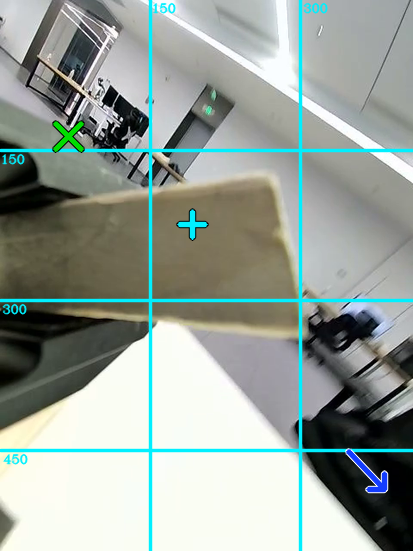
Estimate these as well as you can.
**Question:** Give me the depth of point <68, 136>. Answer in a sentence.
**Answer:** That's 6.2 cm.

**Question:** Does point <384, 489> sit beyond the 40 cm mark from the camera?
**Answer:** Yes

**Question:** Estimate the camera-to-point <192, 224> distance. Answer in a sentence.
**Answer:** The camera is 5.3 cm from point <192, 224>.

